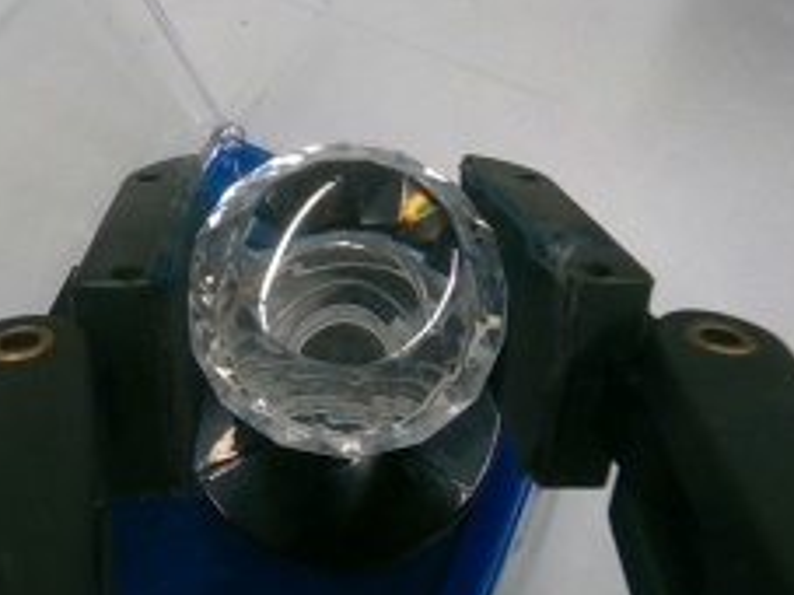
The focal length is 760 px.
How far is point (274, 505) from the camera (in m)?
0.105
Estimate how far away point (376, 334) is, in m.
0.099
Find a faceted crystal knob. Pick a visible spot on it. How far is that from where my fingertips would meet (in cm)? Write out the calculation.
Where the fingertips would meet: pixel (328, 241), depth ≈ 10.8 cm
Faceted crystal knob: pixel (348, 278), depth ≈ 10.0 cm
Ahead = object depth − fingertip depth = 10.0 − 10.8 = -0.8 cm
Right of the fingertips ≈ 0.2 cm
Down from the fingertips ≈ 0.5 cm
Distance = √(ahead² + right² + down²) = √((-0.8)² + 0.2² + 0.5²) = 1.0 cm
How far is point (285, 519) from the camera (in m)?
0.104
